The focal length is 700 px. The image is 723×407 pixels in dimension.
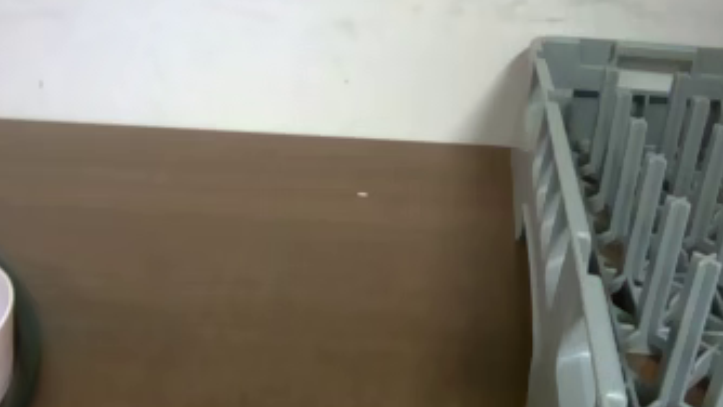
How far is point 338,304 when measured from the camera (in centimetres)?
41.6

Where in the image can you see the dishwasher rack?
(698, 377)

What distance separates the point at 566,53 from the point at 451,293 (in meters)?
0.230

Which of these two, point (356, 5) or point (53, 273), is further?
point (356, 5)

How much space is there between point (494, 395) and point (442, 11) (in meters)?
0.335

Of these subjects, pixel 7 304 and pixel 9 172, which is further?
pixel 9 172

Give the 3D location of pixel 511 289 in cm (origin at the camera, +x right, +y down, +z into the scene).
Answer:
(9.4, 5.3, 42.5)

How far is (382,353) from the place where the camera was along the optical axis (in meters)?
0.375

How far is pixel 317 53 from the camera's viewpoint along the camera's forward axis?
0.597 meters

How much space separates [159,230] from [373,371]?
0.203 m

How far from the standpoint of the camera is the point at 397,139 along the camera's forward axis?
62.5cm

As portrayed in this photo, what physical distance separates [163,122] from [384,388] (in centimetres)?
38.5

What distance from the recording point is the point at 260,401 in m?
0.347

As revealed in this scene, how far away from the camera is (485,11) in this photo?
56.2cm

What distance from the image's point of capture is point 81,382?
36.3cm

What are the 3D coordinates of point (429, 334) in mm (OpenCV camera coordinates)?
(39, 73, 388)

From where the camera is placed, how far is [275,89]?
618mm

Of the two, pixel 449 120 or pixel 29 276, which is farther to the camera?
pixel 449 120
